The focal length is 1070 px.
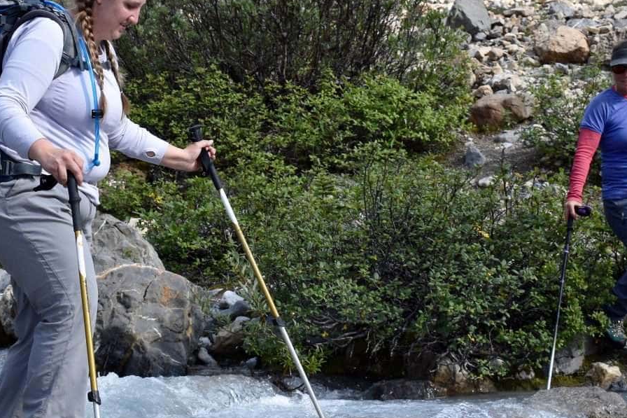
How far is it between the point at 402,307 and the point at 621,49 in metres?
2.36

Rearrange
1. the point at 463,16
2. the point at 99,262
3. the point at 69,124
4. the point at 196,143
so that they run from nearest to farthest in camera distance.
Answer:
the point at 69,124 < the point at 196,143 < the point at 99,262 < the point at 463,16

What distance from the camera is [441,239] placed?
8094 mm

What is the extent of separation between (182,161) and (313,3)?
9587mm

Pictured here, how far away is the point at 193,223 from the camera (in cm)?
1025

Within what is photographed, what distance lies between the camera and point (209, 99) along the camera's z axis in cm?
1270

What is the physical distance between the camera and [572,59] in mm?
15666

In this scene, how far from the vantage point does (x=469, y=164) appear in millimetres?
11948

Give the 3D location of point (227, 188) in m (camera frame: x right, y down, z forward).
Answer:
(-0.84, -0.20, 10.40)

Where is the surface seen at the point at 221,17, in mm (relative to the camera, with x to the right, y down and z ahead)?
(-1191, -2486, 13734)

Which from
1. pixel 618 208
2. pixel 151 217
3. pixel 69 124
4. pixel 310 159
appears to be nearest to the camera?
pixel 69 124

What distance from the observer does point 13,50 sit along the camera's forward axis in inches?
149

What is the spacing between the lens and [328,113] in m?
12.6

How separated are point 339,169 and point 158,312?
15.5 ft

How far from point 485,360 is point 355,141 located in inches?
211

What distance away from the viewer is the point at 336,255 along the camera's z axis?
325 inches

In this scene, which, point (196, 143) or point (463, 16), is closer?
point (196, 143)

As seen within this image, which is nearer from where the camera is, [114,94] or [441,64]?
[114,94]

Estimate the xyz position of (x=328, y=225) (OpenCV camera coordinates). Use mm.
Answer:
(113, 125, 8434)

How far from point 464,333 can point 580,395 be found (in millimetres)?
1379

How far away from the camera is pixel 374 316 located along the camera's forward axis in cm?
779

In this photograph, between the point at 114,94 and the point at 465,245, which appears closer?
the point at 114,94

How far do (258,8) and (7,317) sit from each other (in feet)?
20.3
